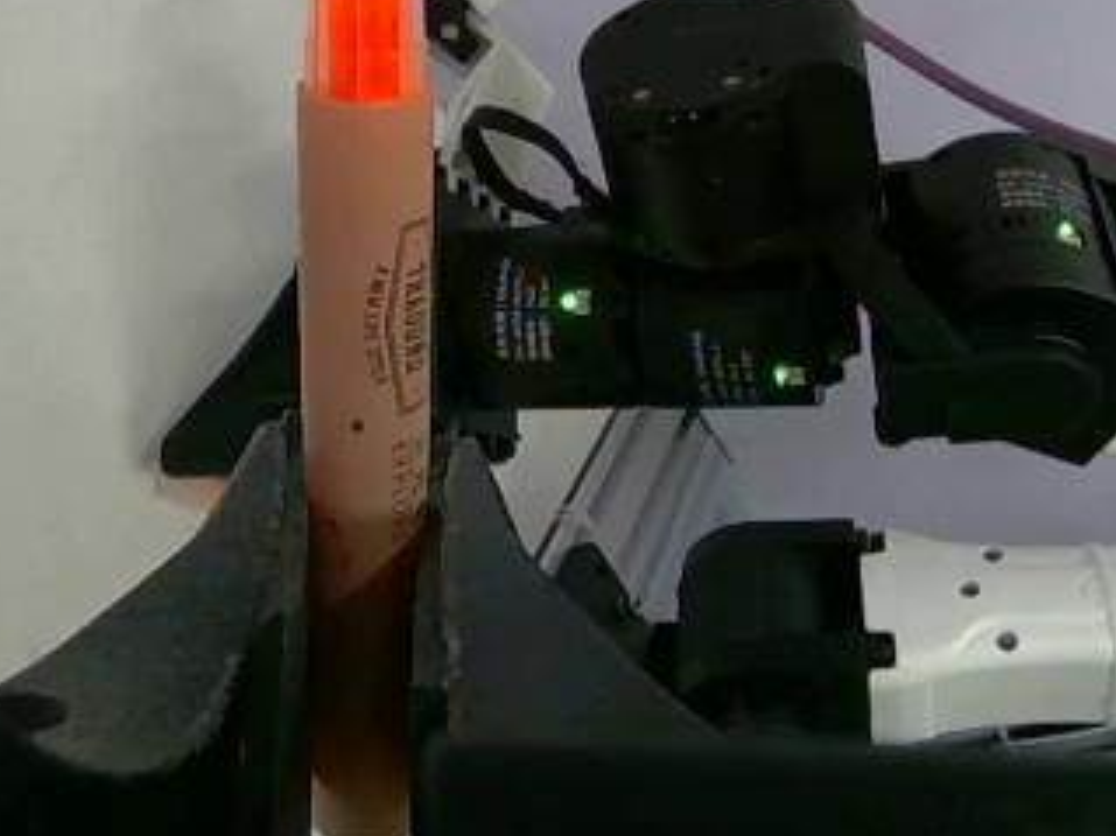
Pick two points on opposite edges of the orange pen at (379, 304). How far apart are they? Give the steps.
True span ≈ 1.0 cm
Edges: (302, 304), (428, 304)
Apparent span = 428 - 302 = 126 px
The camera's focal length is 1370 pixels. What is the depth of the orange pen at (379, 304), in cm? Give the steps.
Distance from the camera = focal length * true span / apparent span = 1370 * 1.0 / 126 = 10.9 cm
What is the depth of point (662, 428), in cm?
78.4
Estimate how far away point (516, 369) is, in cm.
40.1
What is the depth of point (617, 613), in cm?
63.9
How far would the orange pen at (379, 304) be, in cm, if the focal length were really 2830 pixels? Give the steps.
Distance from the camera = focal length * true span / apparent span = 2830 * 1.0 / 126 = 22.5 cm
